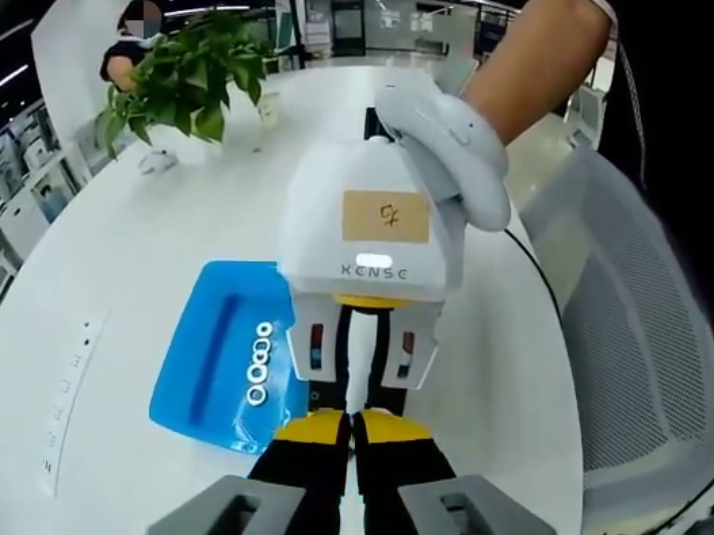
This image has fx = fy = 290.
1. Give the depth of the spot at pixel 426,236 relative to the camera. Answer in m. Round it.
0.08 meters from the camera.
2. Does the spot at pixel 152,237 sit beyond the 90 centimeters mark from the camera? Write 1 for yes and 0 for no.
0
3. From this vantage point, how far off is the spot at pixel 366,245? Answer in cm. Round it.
Maybe 8 centimeters.
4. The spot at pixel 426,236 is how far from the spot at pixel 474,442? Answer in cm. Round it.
roughly 21 centimeters
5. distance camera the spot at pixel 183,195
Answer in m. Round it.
Its depth is about 0.46 meters.
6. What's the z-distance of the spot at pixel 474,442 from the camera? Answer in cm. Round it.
19 centimeters.
